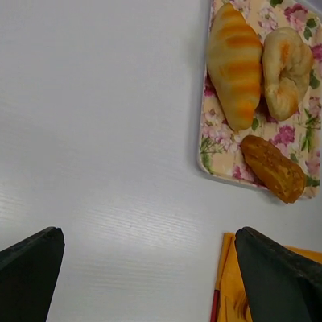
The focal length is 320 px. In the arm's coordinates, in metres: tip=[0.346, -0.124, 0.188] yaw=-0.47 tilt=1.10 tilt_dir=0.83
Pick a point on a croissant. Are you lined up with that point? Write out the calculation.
Croissant: pixel (234, 63)
Spot straight below the gripper: (71, 239)
Offset right in the image ~ 0.164 m
Offset up in the image ~ 0.196 m
Image right, in the arm's axes = (cos(yaw), sin(yaw)) = (cos(-0.47), sin(-0.47)) = (0.892, -0.453)
Image up, in the arm's axes = (-sin(yaw), cos(yaw)) = (0.453, 0.892)
Move = offset right * image right + offset up * image up = 0.164 * (0.892, -0.453) + 0.196 * (0.453, 0.892) = (0.235, 0.101) m
New position = tip + move = (0.346, -0.124) + (0.235, 0.101) = (0.581, -0.023) m
Length of the move = sqrt(0.235**2 + 0.101**2) = 0.256 m
Lined up (within 0.02 m)? 0.256 >= 0.02, so no
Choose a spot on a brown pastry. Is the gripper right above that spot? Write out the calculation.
Brown pastry: pixel (274, 166)
Spot straight below the gripper: (71, 239)
Offset right in the image ~ 0.237 m
Offset up in the image ~ 0.088 m
Image right, in the arm's axes = (cos(yaw), sin(yaw)) = (cos(-0.47), sin(-0.47)) = (0.892, -0.453)
Image up, in the arm's axes = (-sin(yaw), cos(yaw)) = (0.453, 0.892)
Move = offset right * image right + offset up * image up = 0.237 * (0.892, -0.453) + 0.088 * (0.453, 0.892) = (0.251, -0.029) m
New position = tip + move = (0.346, -0.124) + (0.251, -0.029) = (0.597, -0.153) m
Length of the move = sqrt(0.251**2 + (-0.029)**2) = 0.253 m
Lined up (within 0.02 m)? 0.253 >= 0.02, so no
